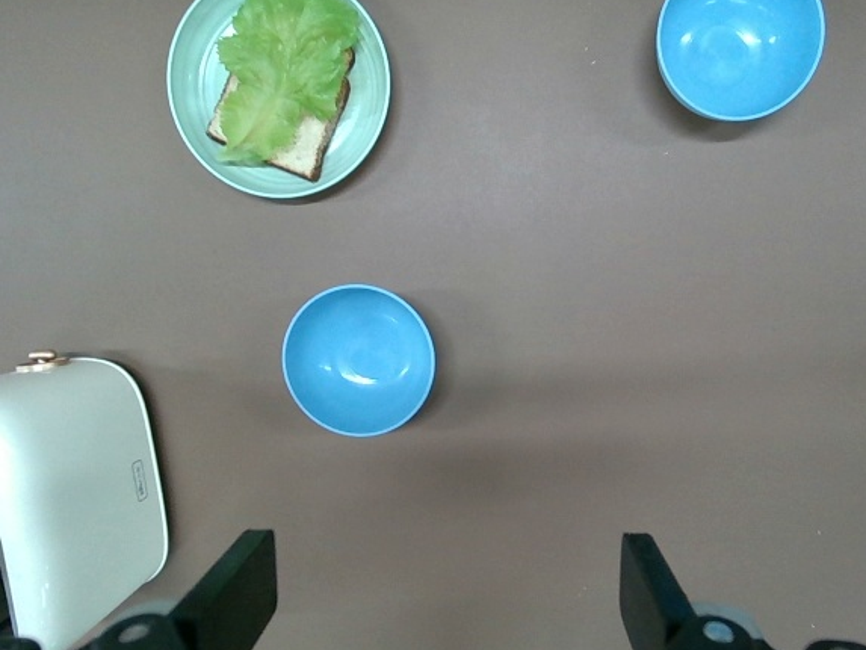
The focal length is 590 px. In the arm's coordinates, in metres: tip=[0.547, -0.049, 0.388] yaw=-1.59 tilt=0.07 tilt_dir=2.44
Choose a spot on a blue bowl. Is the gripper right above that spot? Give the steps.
Blue bowl: pixel (358, 359)
Spot straight below the gripper: (496, 329)
Error right in the picture ≈ -0.130 m
Error up in the picture ≈ -0.023 m
Picture right, in the arm's axes = (cos(yaw), sin(yaw)) = (cos(-1.59), sin(-1.59)) = (-0.019, -1.000)
Picture up, in the arm's axes = (-sin(yaw), cos(yaw)) = (1.000, -0.019)
Move = error right × picture right + error up × picture up = -0.130 × (-0.019, -1.000) + (-0.023) × (1.000, -0.019) = (-0.021, 0.130) m
New position = tip + move = (0.547, -0.049) + (-0.021, 0.130) = (0.526, 0.081) m
Distance to move = √((-0.021)² + 0.130²) = 0.132 m
Lined up (within 0.02 m)? 0.132 ≥ 0.02, so no
